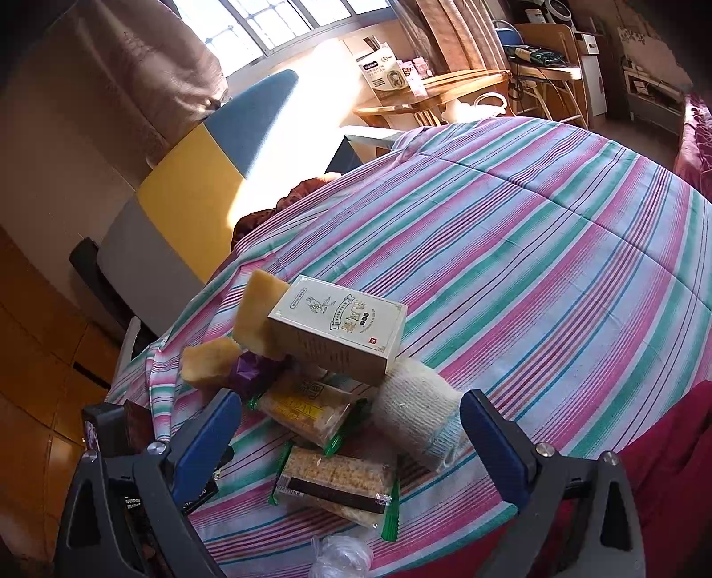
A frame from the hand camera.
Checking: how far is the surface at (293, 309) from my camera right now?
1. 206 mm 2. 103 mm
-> 1.
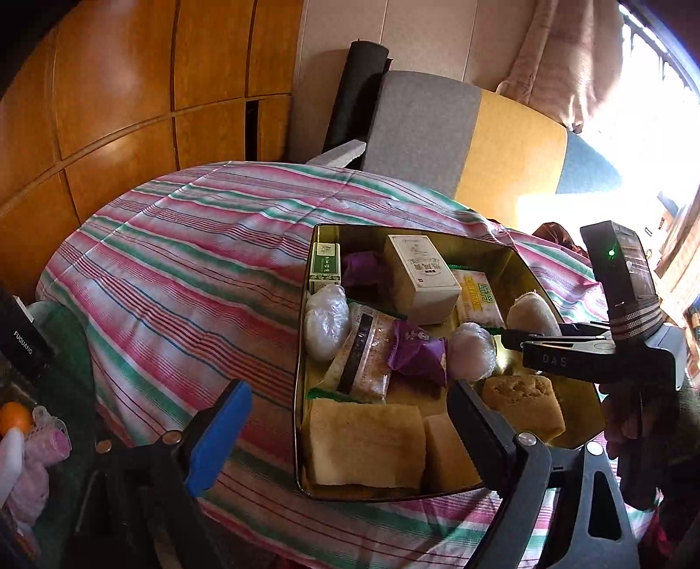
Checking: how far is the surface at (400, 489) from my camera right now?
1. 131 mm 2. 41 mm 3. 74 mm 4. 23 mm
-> 1.
